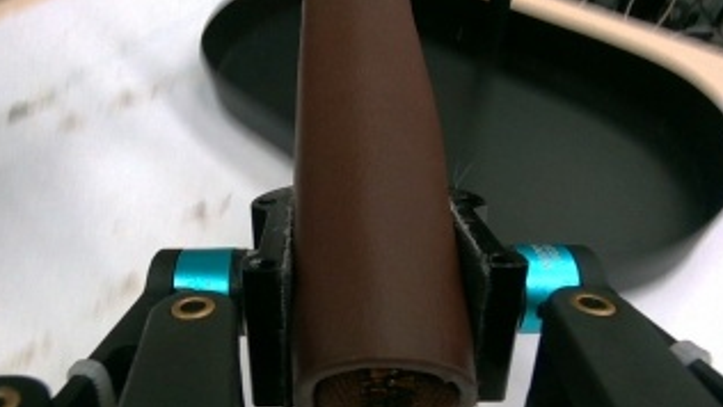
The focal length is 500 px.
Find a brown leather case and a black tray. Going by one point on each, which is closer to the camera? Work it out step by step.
Brown leather case: at (380, 337), depth ≈ 7.4 cm
Black tray: at (596, 149), depth ≈ 25.2 cm
Comparison: 7.4 < 25.2
Closer: brown leather case
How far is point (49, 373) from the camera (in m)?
0.208
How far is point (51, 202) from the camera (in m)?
0.271
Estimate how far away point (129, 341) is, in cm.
7.6
